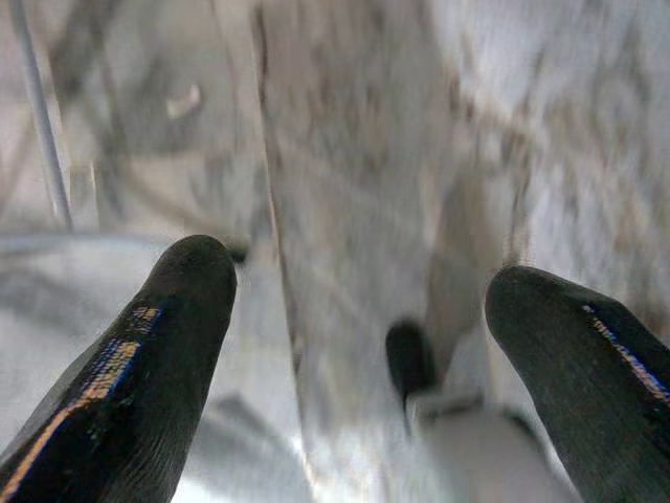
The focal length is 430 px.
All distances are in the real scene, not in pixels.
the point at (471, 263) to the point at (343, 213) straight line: 22 centimeters.
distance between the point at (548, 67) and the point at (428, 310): 44 centimeters.
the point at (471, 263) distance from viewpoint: 67 centimeters.
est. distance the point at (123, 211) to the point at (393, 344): 49 centimeters.
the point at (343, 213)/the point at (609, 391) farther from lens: The point at (343, 213).
